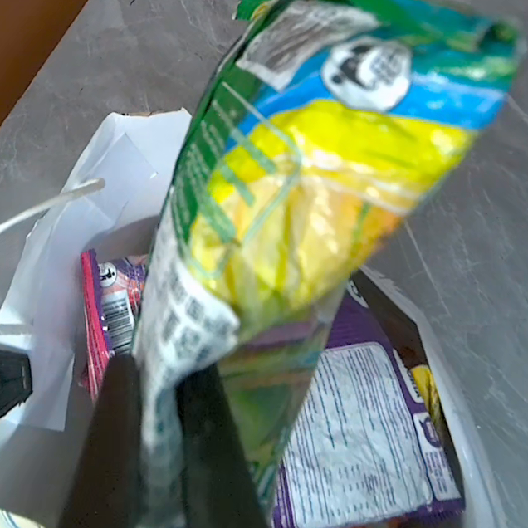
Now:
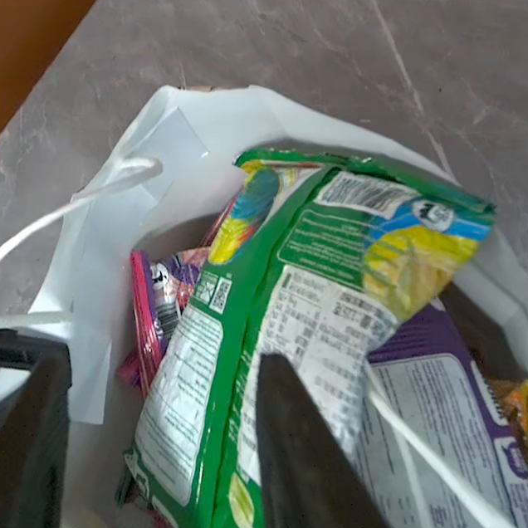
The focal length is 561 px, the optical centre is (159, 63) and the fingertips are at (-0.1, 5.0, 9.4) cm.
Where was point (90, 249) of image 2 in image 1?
[49, 266]
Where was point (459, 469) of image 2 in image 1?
[387, 441]
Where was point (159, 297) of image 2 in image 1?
[110, 294]
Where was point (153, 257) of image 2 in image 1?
[102, 257]
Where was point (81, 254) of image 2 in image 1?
[41, 271]
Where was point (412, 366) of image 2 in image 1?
[346, 353]
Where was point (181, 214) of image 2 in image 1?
[125, 223]
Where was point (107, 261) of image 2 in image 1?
[65, 277]
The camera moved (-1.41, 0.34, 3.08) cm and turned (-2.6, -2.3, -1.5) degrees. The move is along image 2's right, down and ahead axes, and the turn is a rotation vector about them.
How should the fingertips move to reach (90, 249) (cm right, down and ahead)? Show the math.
Same point in image 1: (49, 266)
Lens distortion: small
Without the rotation = (49, 266) rotated by (2.6, 2.3, 1.5) degrees = (69, 234)
Shift in x = 69 − 90 = -21 px
Pixels from centre = 69 − 159 = -90 px
Depth = (focal length × move right − pixels from centre × move ahead) / shift = (561 × (-1.41) − (-90) × 3.08) / (-21) = (-791.01 − (-277.2)) / (-21) = -513.81 / (-21) = 24.5 cm
Right of the camera ≈ -3.0 cm
Down from the camera ≈ 7.6 cm
Offset = (right, down, depth) − fingertips = (-3.0, 7.6, 24.5) − (-0.1, 5.0, 9.4) = (-2.9, 2.6, 15.1) cm
Would the fingertips close on that exact spot? no
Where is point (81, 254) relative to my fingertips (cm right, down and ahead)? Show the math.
Same point in image 1: (41, 271)
Lens distortion: small
Without the rotation = (41, 271) rotated by (2.6, 2.3, 1.5) degrees = (61, 238)
Shift in x = 61 − 81 = -20 px
Pixels from centre = 61 − 159 = -98 px
Depth = (focal length × move right − pixels from centre × move ahead) / shift = (561 × (-1.41) − (-98) × 3.08) / (-20) = (-791.01 − (-301.84)) / (-20) = -489.17 / (-20) = 24.5 cm
Right of the camera ≈ -3.4 cm
Down from the camera ≈ 7.8 cm
Offset = (right, down, depth) − fingertips = (-3.4, 7.8, 24.5) − (-0.1, 5.0, 9.4) = (-3.3, 2.8, 15.1) cm
Would the fingertips close on that exact spot? no
